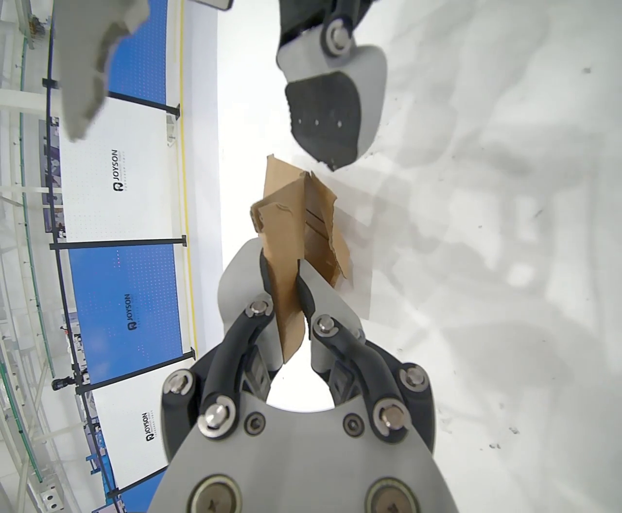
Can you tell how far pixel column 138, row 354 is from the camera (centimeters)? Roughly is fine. 238
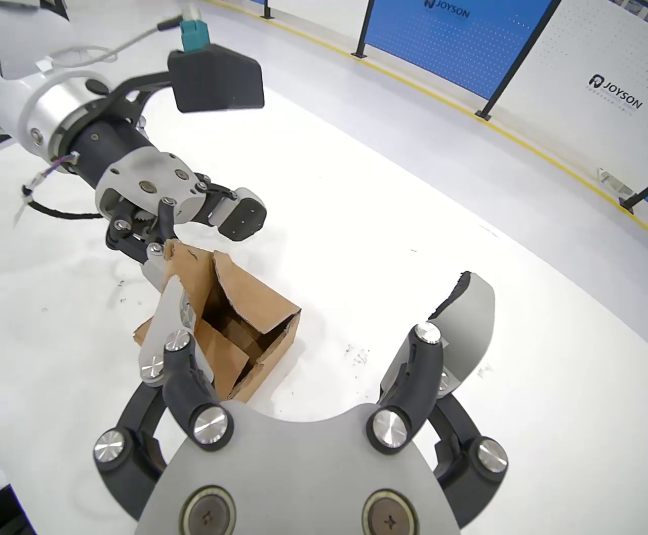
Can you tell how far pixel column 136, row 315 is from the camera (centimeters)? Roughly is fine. 25
